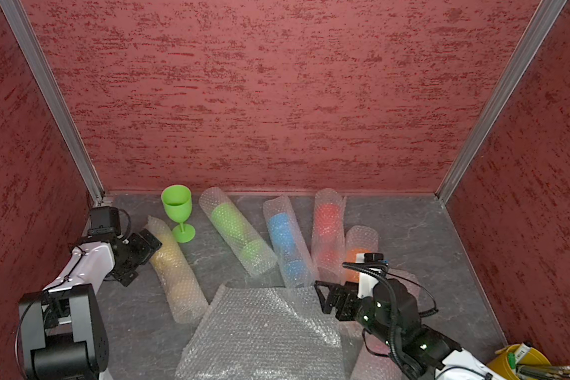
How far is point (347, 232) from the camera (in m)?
1.061
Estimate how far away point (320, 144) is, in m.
1.101
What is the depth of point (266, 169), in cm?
117.4
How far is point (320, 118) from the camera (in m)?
1.028
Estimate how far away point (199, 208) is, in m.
1.139
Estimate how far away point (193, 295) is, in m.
0.901
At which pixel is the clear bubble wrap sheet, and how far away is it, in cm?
(249, 339), 90.6 cm
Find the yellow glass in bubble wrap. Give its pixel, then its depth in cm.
(186, 294), 89.6 cm
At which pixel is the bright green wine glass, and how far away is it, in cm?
(178, 199), 106.7 cm
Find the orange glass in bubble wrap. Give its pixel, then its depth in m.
(360, 240), 1.007 m
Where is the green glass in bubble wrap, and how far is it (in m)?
(253, 255), 0.984 m
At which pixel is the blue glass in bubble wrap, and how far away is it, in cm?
(294, 258), 97.6 cm
